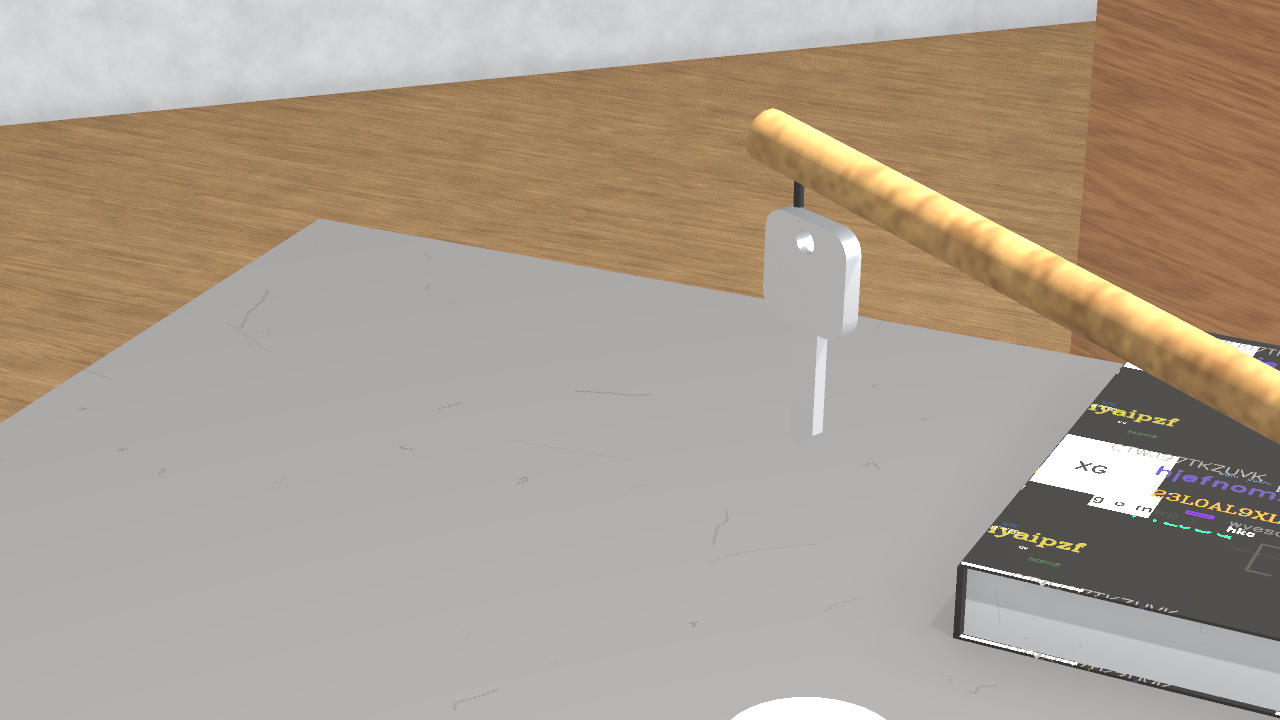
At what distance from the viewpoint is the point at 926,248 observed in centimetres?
40.3

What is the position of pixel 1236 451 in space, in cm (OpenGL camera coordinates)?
(18.8, -2.9, -85.1)

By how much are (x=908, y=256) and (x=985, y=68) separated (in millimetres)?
772

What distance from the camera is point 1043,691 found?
76.7 cm

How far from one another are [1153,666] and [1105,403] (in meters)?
0.14

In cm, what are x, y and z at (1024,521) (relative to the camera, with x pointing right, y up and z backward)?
(11.5, -4.8, -80.8)

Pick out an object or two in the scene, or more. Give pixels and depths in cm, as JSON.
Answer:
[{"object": "key", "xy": [811, 301], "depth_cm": 42.7}]

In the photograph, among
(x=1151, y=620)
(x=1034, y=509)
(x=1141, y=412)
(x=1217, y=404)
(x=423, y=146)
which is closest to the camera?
(x=1217, y=404)

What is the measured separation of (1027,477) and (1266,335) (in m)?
1.48

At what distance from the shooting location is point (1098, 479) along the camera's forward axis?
83.3 cm

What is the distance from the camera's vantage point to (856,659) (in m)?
0.78

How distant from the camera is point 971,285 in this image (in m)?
3.29

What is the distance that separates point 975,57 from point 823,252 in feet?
12.28

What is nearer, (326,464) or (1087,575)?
(1087,575)

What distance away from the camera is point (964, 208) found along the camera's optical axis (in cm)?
40.1

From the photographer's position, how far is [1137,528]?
2.637ft

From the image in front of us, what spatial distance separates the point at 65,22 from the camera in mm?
3773

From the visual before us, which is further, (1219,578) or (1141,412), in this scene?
(1141,412)
